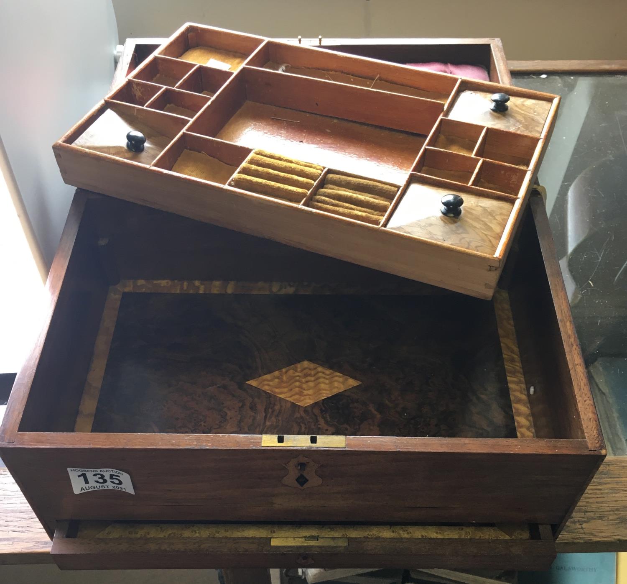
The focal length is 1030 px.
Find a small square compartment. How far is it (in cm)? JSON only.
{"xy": [451, 229], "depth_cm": 57.8}
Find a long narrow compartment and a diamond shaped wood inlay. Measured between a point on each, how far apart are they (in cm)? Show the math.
Long narrow compartment: at (321, 123), depth ≈ 70.7 cm
Diamond shaped wood inlay: at (304, 383), depth ≈ 66.0 cm
Offset in the image plane ≈ 17.5 cm
Depth offset = 70.7 - 66.0 = 4.7 cm
Distance = sqrt(offset in the image plane^2 + depth offset^2) = sqrt(17.5^2 + 4.7^2) = 18.1 cm
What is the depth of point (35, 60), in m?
0.64
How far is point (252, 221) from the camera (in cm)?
61.2
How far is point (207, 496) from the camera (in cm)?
56.1
